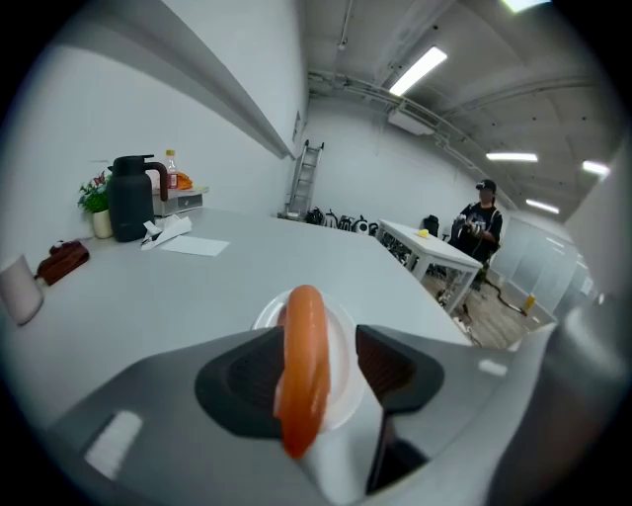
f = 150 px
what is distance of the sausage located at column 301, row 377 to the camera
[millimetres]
Its depth is about 96 mm.
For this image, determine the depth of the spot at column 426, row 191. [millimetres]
Its depth is about 3021 mm.
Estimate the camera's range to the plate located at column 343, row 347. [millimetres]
It's 154 mm away.
